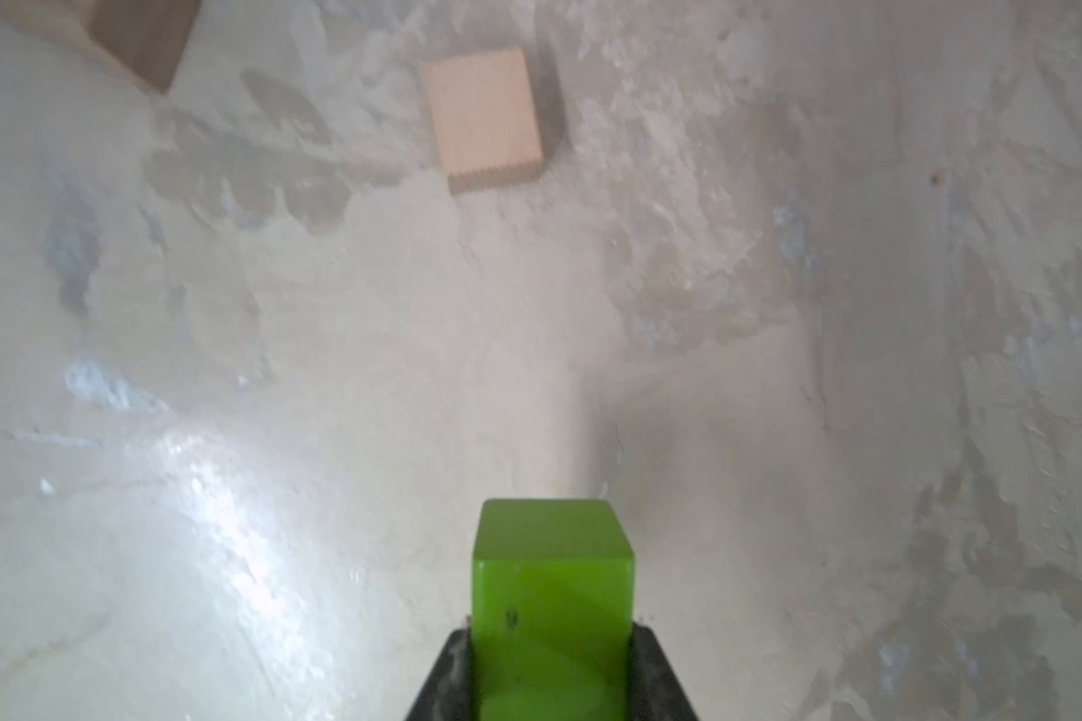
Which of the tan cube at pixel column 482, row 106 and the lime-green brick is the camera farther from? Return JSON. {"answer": "tan cube"}
